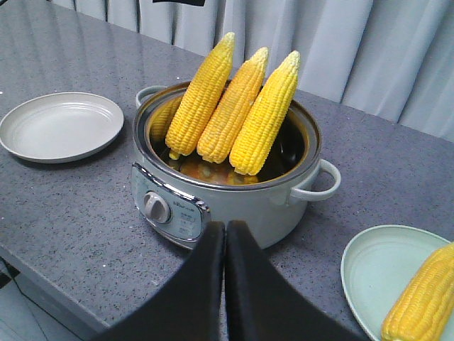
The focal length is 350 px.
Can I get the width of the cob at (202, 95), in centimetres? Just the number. 4.6
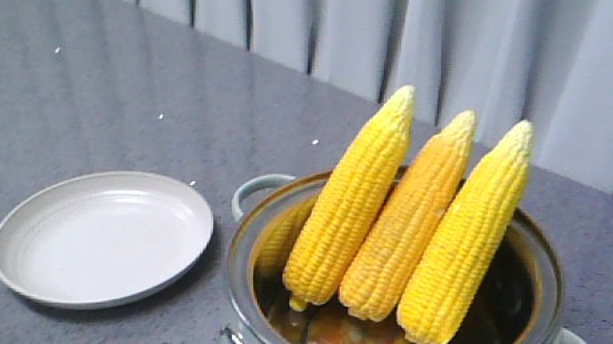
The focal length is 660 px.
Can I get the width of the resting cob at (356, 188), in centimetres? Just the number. 4.4
